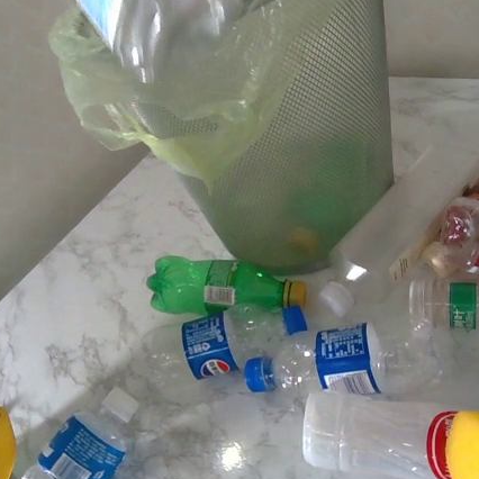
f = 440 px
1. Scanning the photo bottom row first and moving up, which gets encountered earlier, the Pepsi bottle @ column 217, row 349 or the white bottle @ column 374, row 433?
the white bottle
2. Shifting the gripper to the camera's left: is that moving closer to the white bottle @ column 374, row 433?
no
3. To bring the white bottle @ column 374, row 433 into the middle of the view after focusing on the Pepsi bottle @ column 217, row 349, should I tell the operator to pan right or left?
right
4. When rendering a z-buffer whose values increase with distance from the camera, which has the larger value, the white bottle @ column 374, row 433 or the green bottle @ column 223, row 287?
the green bottle
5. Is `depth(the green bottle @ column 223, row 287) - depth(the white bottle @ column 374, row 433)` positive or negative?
positive
